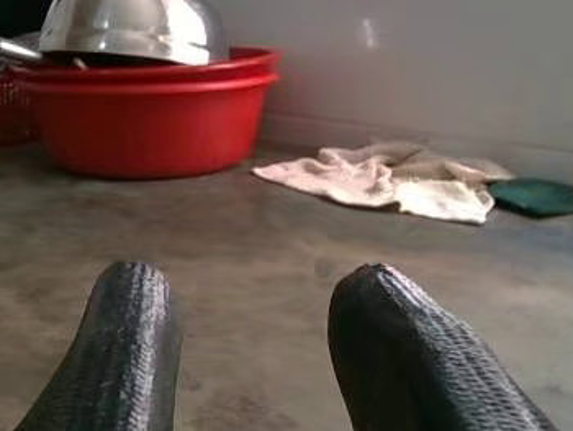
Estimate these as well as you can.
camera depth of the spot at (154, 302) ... 88 millimetres.
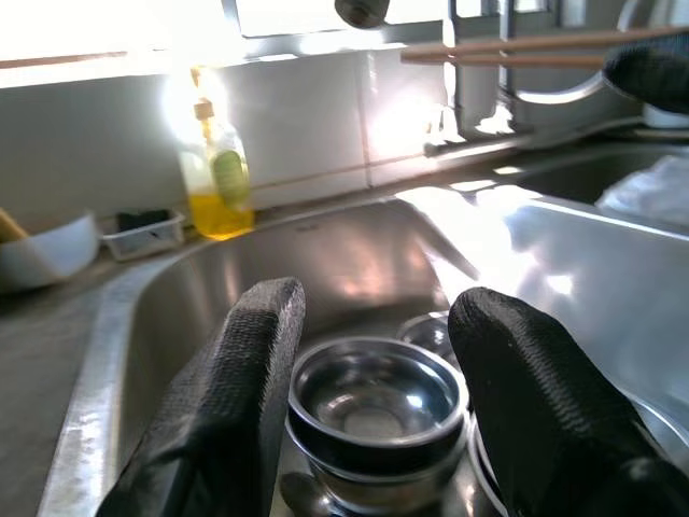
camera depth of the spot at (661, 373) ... 396 millimetres.
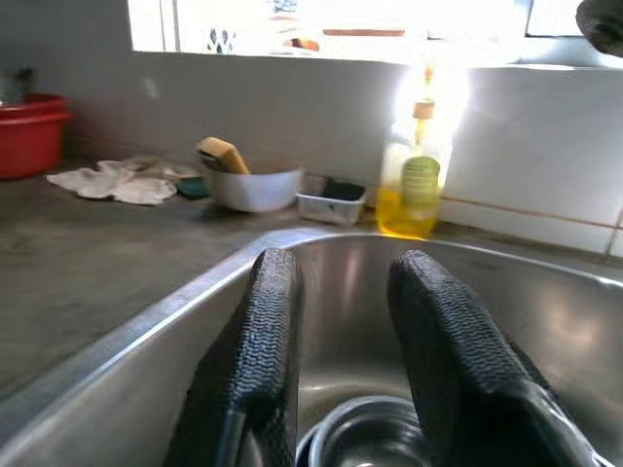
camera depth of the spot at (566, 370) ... 415 millimetres.
